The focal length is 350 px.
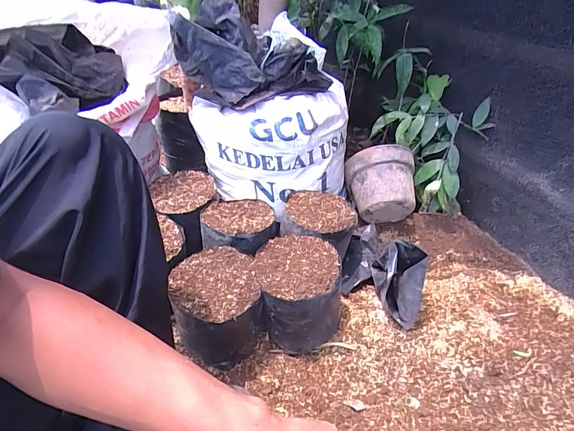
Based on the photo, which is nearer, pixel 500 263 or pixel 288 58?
pixel 288 58

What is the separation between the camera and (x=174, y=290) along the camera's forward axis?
0.595 metres

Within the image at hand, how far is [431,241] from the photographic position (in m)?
0.922

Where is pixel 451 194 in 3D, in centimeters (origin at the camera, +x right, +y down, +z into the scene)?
(41.3, -5.3, 87.3)

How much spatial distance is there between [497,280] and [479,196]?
241mm

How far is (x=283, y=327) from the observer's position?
2.041 feet

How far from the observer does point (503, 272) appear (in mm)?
848

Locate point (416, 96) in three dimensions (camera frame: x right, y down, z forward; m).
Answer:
(0.383, -0.352, 1.036)

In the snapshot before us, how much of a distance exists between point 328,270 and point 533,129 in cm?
58.8

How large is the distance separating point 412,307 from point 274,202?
375 millimetres

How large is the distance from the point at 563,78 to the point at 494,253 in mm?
424

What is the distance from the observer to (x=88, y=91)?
731 millimetres

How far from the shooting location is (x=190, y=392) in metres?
0.305

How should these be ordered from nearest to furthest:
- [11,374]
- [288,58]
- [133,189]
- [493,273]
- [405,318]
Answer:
[11,374] < [133,189] < [405,318] < [288,58] < [493,273]

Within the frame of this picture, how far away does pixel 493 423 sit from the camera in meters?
0.502

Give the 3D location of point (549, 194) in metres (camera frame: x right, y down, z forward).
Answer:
(0.588, -0.046, 0.774)

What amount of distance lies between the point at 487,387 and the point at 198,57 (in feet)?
2.569

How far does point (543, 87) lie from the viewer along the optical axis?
750mm

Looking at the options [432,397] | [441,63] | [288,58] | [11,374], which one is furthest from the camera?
[441,63]

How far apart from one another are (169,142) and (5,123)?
43.3 cm

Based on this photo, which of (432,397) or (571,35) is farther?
(571,35)

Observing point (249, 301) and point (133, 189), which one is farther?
point (249, 301)

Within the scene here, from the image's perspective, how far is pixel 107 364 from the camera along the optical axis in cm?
29.0
